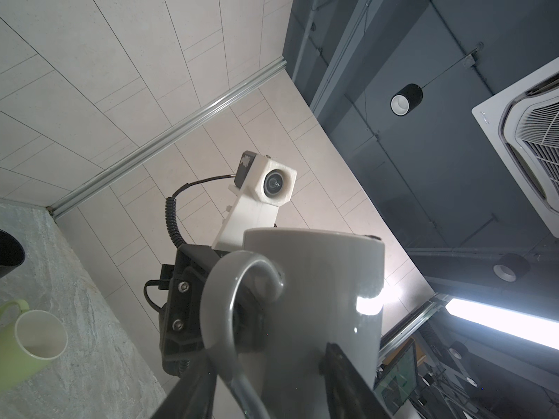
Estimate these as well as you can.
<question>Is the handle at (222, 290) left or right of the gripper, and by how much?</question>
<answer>left by 1.6cm</answer>
